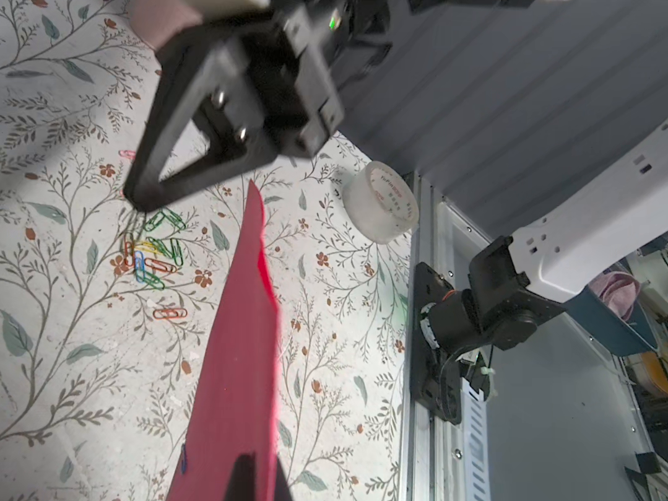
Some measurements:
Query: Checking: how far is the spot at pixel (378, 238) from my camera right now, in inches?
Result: Approx. 22.7 in
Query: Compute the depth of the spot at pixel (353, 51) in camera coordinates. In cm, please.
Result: Approx. 25.1 cm
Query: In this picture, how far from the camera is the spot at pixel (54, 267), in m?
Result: Approx. 0.276 m
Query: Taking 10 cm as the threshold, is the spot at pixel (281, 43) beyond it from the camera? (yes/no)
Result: Yes
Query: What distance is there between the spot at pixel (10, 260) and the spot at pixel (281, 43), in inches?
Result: Approx. 9.3 in
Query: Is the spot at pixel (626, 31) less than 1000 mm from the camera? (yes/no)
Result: Yes
